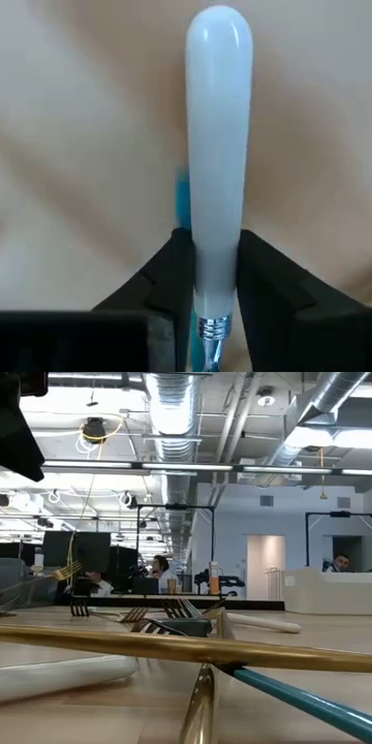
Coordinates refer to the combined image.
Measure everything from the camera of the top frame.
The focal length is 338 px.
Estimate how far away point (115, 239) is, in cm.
11.7
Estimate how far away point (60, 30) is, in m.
0.10
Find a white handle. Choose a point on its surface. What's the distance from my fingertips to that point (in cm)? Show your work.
Where the fingertips would meet: at (213, 245), depth ≈ 10.9 cm
White handle: at (218, 123), depth ≈ 8.3 cm
Ahead = object depth - fingertip depth = 8.3 - 10.9 = -2.6 cm
Right of the fingertips ≈ -0.1 cm
Down from the fingertips ≈ -3.4 cm
Distance = √(ahead² + right² + down²) = √((-2.6)² + (-0.1)² + (-3.4)²) = 4.3 cm
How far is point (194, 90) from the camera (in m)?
0.08
